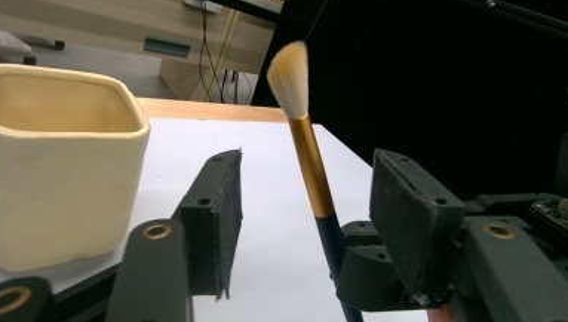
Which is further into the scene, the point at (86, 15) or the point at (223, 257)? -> the point at (86, 15)
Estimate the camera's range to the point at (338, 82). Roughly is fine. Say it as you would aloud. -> one hundred fifty-four centimetres
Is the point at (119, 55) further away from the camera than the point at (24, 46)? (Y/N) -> Y
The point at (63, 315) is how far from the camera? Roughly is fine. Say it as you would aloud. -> six centimetres
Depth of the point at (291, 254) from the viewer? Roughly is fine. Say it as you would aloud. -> thirty-two centimetres
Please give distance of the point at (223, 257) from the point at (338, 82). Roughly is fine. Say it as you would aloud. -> one hundred fifty-four centimetres
